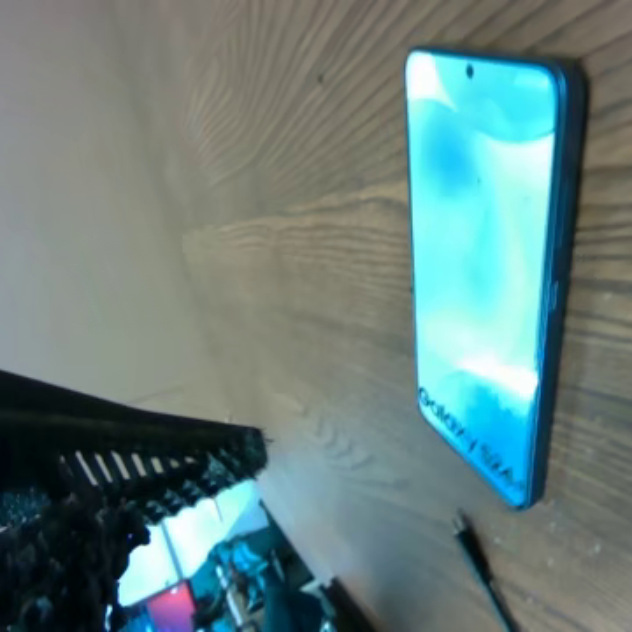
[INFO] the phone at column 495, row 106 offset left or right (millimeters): 26 to the right
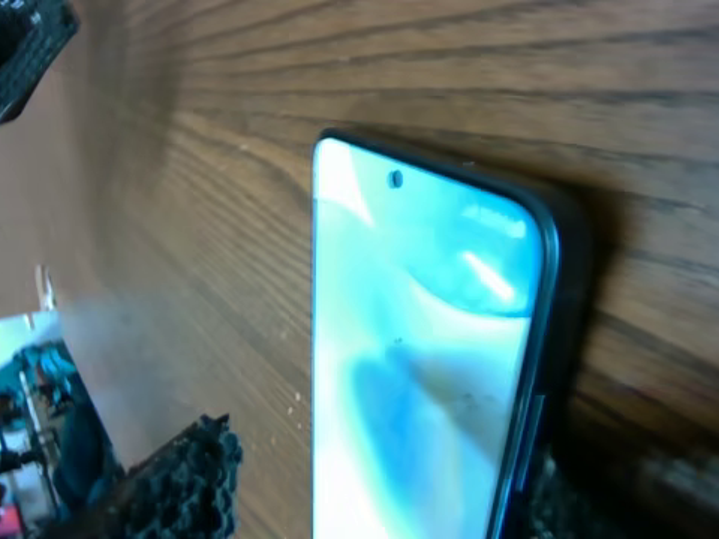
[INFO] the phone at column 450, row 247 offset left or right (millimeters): 12 to the right
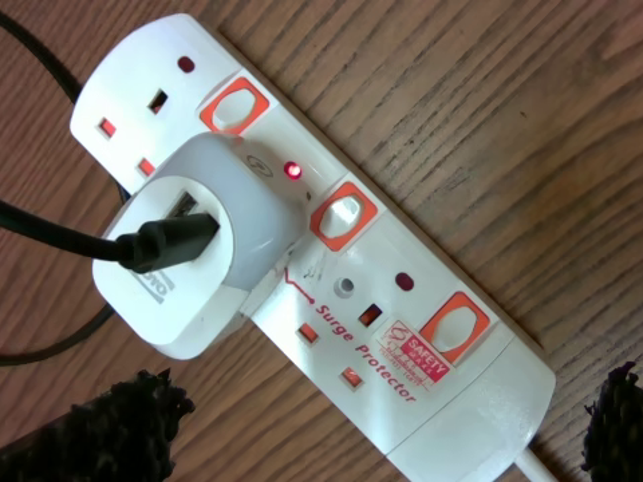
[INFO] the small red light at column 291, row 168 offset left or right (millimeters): 34 to the left
